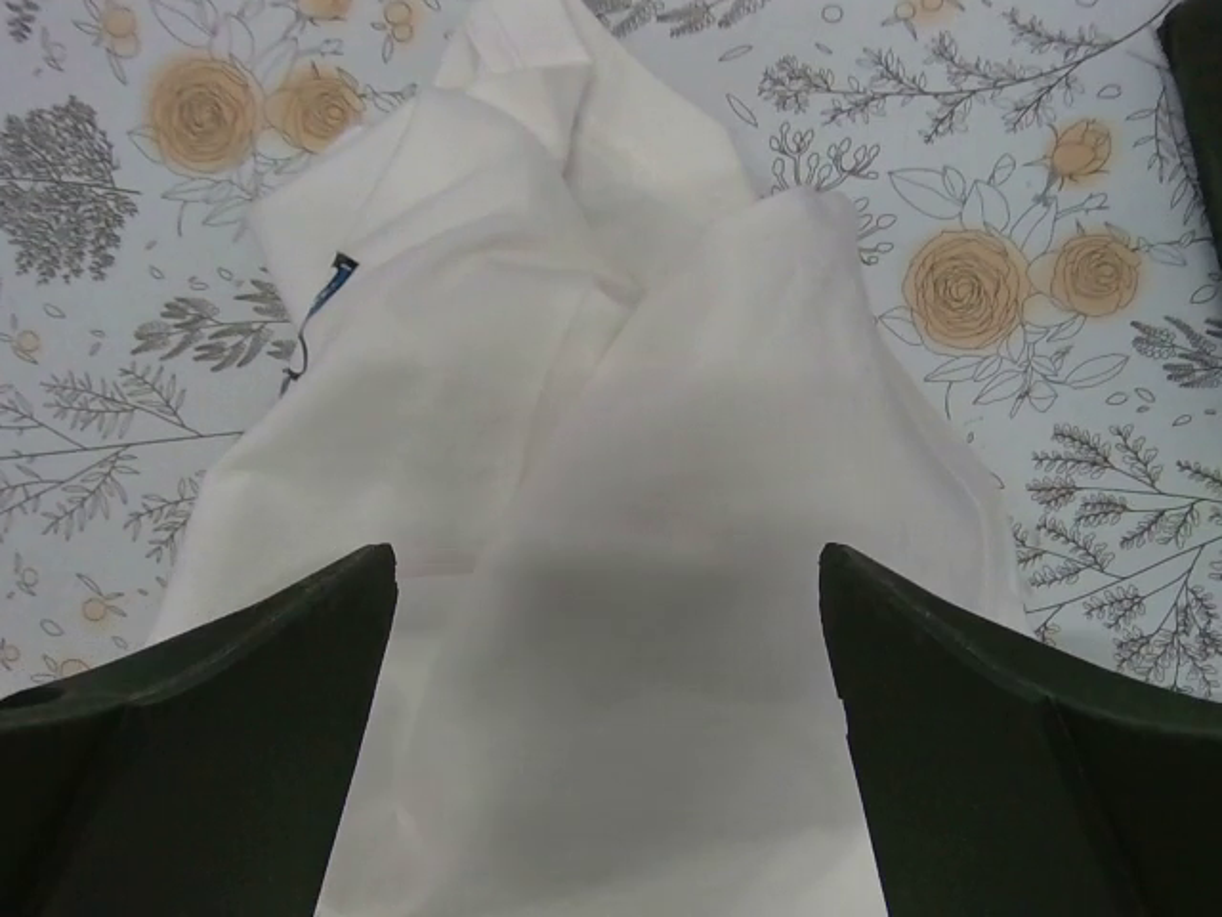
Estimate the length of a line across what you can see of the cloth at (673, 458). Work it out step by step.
Real size ≈ 22.5 cm
Edge pixels: (224, 458), (972, 458)
Size in the image = 972 - 224 = 748 px
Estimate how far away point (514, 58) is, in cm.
24.2
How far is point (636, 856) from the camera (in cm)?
19.6
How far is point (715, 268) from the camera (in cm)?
19.2
